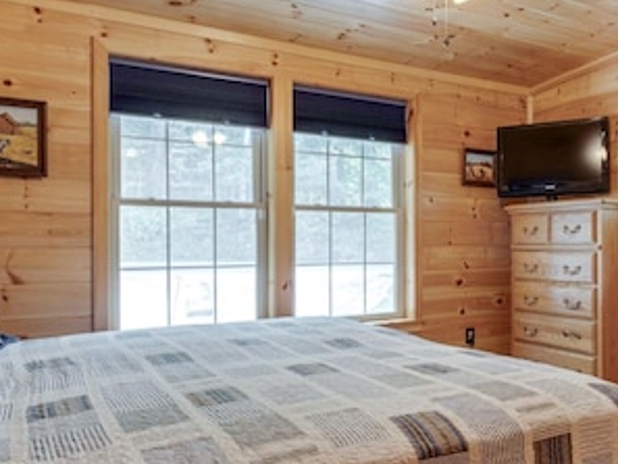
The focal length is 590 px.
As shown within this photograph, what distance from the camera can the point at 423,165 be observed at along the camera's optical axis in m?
4.08

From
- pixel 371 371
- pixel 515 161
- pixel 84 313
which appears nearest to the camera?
pixel 371 371

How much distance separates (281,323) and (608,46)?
272cm

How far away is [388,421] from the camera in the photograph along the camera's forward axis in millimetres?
1171

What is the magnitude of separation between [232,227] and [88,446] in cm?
259

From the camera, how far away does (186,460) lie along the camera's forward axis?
1.04m

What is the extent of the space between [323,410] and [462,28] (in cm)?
280

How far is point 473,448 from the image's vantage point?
3.62 feet

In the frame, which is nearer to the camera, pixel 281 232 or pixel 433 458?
pixel 433 458

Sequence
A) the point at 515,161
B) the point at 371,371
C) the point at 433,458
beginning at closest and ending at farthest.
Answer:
the point at 433,458 < the point at 371,371 < the point at 515,161

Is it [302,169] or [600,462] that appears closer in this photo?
[600,462]

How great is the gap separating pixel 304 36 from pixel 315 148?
0.68 metres

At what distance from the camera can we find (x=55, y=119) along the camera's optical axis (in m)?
3.32

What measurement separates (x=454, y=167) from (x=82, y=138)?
2327mm

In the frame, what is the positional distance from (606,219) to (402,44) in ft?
5.43

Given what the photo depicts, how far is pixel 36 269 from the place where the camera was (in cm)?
327

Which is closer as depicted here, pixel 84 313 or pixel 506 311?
pixel 84 313

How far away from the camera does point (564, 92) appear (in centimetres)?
410

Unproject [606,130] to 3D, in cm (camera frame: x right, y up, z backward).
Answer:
(196, 68, -363)

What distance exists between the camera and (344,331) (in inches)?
95.3

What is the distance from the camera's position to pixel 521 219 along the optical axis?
3.85 meters

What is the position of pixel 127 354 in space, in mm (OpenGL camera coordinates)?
(-589, -424, -2142)

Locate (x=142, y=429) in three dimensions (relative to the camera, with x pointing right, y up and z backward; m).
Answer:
(-0.31, -0.39, -1.23)
